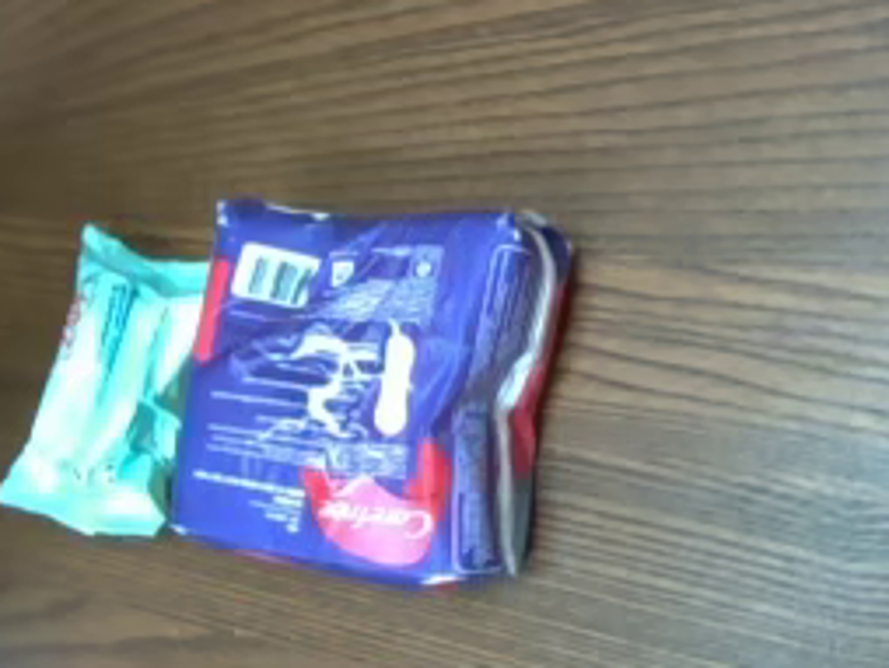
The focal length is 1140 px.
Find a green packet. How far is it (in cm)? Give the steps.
Position in the image: (89, 470)
Opposite edges: (75, 526), (162, 260)
Span in pixels = √((162 - 75)² + (526 - 260)²) = 280 px
True span ≈ 11.5 cm
Distance = focal length × true span / span in pixels = 1140 × 11.5 / 280 = 46.8 cm
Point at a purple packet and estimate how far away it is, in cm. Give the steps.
Position in the image: (379, 330)
Opposite edges: (341, 569), (397, 217)
Span in pixels = √((397 - 341)² + (569 - 217)²) = 356 px
True span ≈ 12.0 cm
Distance = focal length × true span / span in pixels = 1140 × 12.0 / 356 = 38.4 cm
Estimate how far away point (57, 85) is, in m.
0.53
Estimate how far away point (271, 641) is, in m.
0.45
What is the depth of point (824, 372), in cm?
37.1
